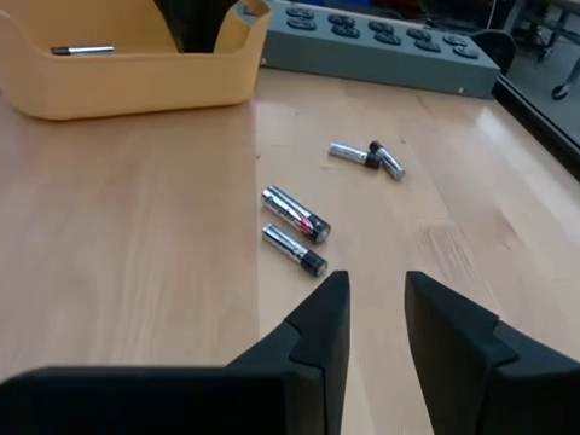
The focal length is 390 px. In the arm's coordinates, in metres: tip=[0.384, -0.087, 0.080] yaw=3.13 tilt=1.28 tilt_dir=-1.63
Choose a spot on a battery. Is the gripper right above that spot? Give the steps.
Battery: at (278, 201)
Where the gripper would land: (327, 427)
Error right in the image ≈ -0.038 m
Error up in the image ≈ 0.127 m
Image right, in the arm's axes = (cos(yaw), sin(yaw)) = (cos(3.13), sin(3.13)) = (-1.000, 0.012)
Image up, in the arm's axes = (-sin(yaw), cos(yaw)) = (-0.012, -1.000)
Move = error right × image right + error up × image up = -0.038 × (-1.000, 0.012) + 0.127 × (-0.012, -1.000) = (0.036, -0.127) m
Goal = tip + move = (0.384, -0.087) + (0.036, -0.127) = (0.420, -0.214) m
Distance to move = √(0.036² + (-0.127)²) = 0.132 m
Lined up (within 0.02 m)? 0.132 ≥ 0.02, so no
